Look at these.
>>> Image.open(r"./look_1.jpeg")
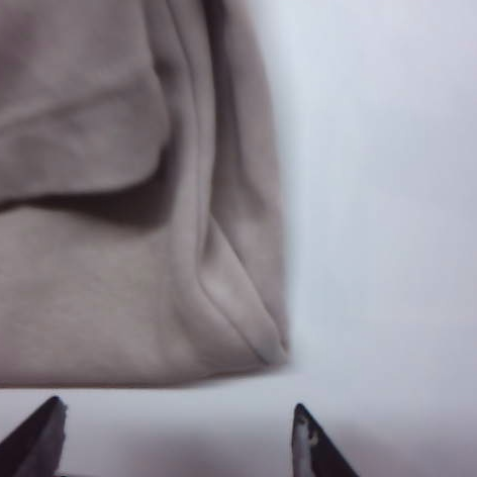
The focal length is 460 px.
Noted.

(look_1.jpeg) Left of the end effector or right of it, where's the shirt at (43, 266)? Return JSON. {"result": "left"}
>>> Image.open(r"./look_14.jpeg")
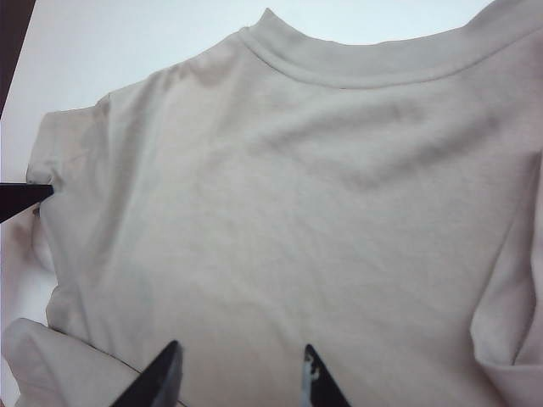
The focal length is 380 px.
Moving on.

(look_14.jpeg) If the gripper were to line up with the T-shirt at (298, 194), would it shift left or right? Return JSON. {"result": "right"}
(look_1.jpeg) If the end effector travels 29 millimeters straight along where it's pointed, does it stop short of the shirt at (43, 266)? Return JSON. {"result": true}
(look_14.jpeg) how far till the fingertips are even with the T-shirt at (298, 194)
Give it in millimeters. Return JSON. {"result_mm": 145}
